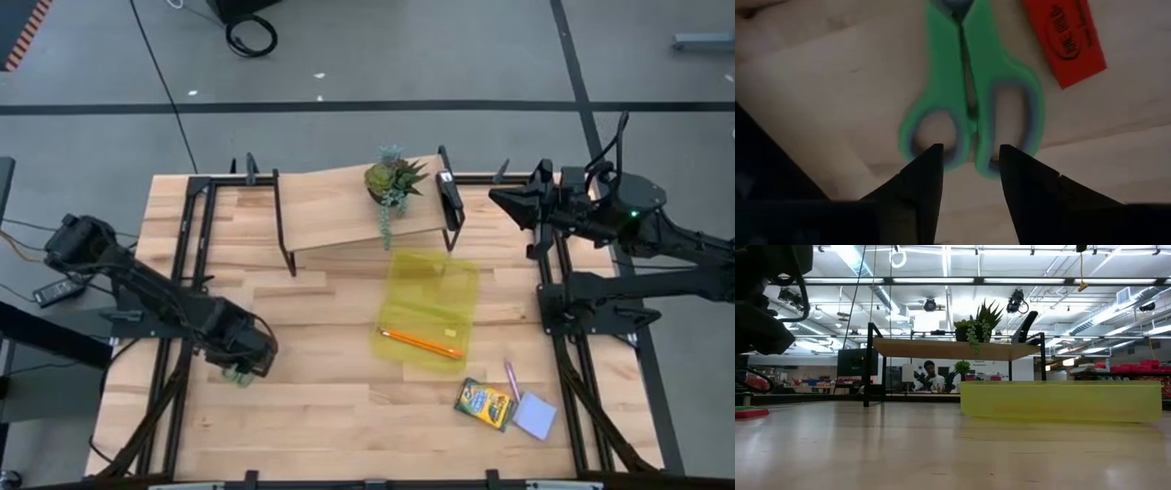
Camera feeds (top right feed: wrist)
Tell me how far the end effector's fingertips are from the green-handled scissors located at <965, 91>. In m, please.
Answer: approx. 0.032m
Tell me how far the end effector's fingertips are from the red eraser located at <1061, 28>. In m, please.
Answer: approx. 0.066m
